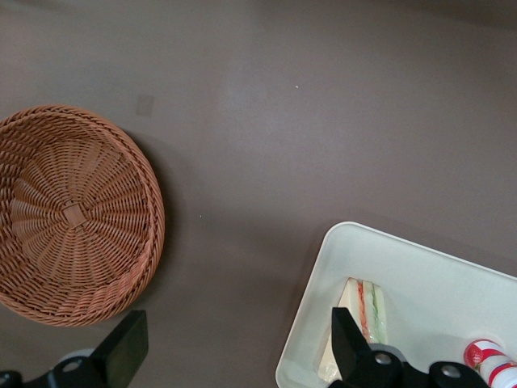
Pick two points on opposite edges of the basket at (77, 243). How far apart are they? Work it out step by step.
True size ≈ 28.1 cm
Edges: (82, 110), (82, 324)
Size in pixels = 324 - 110 = 214 px
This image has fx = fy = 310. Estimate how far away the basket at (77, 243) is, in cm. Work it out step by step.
Depth = focal length * true size / size in pixels = 310 * 28.1 / 214 = 40.7 cm
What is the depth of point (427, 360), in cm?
42.6
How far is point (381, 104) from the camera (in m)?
0.412
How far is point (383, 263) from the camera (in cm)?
42.3
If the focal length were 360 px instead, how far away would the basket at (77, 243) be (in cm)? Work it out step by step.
Depth = focal length * true size / size in pixels = 360 * 28.1 / 214 = 47.3 cm
